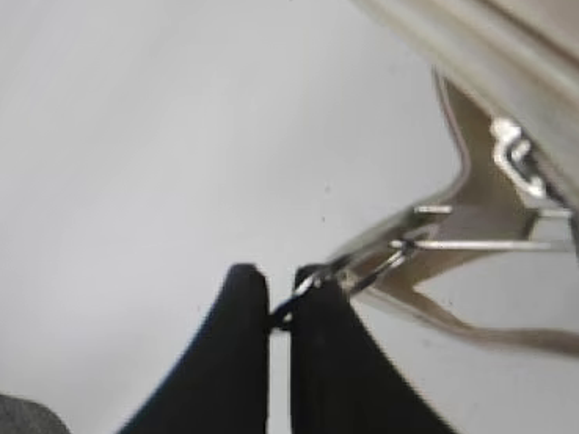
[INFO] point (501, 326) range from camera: 209 mm.
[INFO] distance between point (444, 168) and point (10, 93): 226 mm.
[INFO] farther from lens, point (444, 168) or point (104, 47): Point (104, 47).
